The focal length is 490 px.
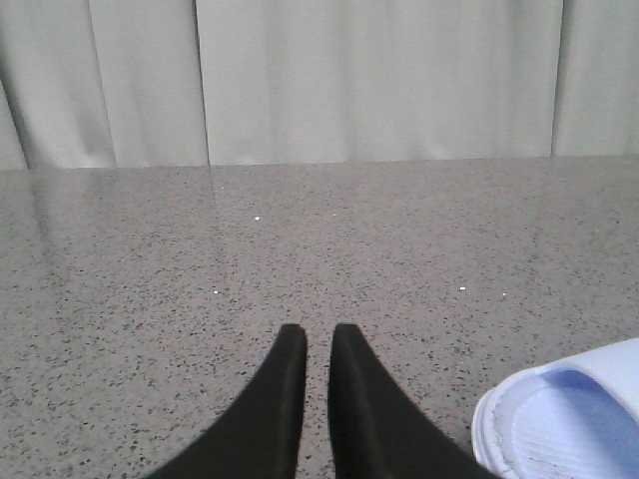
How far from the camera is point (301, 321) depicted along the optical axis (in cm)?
29.4

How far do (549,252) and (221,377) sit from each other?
0.255m

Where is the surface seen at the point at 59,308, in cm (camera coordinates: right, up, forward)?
(-16.7, -5.7, 31.9)

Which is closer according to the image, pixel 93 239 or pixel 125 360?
pixel 125 360

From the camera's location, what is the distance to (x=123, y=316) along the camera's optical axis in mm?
307

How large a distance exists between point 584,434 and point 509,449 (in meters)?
0.043

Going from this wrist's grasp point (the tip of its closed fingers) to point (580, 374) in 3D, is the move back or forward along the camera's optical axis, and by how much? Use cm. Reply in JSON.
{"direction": "forward", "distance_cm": 8.5}

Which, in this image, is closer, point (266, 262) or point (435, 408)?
point (435, 408)

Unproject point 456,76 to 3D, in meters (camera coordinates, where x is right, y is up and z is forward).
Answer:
(0.158, 0.166, 0.573)

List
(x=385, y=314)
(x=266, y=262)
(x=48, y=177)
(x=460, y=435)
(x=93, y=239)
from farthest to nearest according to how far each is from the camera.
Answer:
(x=48, y=177) → (x=93, y=239) → (x=266, y=262) → (x=385, y=314) → (x=460, y=435)

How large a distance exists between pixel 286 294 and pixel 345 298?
40mm

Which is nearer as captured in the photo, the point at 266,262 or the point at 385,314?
the point at 385,314

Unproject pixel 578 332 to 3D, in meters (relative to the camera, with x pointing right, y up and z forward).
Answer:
(0.143, -0.063, 0.275)

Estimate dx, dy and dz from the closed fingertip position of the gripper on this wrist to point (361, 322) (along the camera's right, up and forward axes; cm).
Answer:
(2.5, -2.8, 17.5)

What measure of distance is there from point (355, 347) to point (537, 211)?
394 mm

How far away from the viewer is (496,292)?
317 millimetres

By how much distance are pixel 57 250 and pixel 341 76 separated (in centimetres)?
35.2

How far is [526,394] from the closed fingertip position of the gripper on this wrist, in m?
0.129

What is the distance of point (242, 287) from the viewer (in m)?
0.335

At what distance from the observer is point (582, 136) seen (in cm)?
59.9

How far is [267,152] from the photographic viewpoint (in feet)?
1.979

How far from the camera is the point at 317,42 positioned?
21.77 inches

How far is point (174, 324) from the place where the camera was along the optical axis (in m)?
0.297

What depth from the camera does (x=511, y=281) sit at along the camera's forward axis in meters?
0.330

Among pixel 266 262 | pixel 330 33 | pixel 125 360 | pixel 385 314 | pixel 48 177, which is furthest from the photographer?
pixel 48 177

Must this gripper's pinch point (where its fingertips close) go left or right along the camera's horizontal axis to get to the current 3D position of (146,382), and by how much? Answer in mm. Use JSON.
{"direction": "left", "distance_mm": 87}

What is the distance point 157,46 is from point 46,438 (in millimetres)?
444
